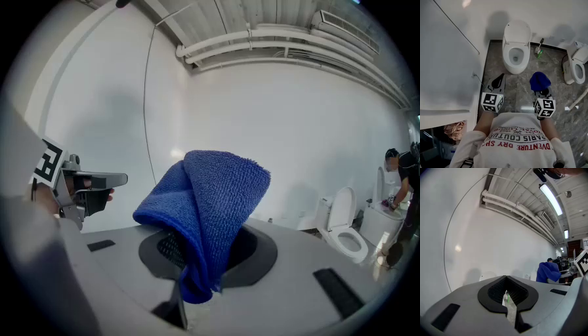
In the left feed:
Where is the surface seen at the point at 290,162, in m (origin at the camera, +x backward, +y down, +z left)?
(-1.007, -0.046, -0.964)

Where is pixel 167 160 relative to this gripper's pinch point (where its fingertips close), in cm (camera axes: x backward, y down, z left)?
(-85.6, -11.2, 43.0)

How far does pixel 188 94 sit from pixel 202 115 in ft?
1.593

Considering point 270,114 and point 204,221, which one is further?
point 270,114

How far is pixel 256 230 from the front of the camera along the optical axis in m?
0.066

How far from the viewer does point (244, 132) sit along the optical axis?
1157mm

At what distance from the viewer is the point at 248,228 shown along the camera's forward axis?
0.228ft

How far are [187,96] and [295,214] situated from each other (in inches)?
90.44

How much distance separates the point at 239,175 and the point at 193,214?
51 millimetres

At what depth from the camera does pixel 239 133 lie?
1.176 meters

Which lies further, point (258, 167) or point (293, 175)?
point (293, 175)

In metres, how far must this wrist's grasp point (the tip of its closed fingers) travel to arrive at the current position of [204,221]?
0.034

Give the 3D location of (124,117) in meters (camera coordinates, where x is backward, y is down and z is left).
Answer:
(-0.492, -0.324, 0.563)

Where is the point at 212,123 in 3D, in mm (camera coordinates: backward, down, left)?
(-1268, -571, -33)

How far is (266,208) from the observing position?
1.136 meters

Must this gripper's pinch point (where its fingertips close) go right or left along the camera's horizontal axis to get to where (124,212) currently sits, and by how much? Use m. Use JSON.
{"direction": "left", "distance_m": 0.554}

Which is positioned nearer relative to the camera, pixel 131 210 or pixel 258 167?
pixel 258 167

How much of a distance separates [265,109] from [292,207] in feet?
4.299

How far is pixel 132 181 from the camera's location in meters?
0.582

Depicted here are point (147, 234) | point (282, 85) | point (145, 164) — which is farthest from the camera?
point (282, 85)

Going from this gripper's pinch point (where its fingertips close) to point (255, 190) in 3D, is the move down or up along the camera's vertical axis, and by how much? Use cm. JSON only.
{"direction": "up", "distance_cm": 3.4}

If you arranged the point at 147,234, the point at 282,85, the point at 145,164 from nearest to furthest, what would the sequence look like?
the point at 147,234, the point at 145,164, the point at 282,85

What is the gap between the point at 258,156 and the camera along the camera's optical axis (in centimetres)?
112.8

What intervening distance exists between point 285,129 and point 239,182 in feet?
4.439

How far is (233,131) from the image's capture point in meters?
1.196

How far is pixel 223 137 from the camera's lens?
1239 mm

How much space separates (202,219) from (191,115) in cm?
152.4
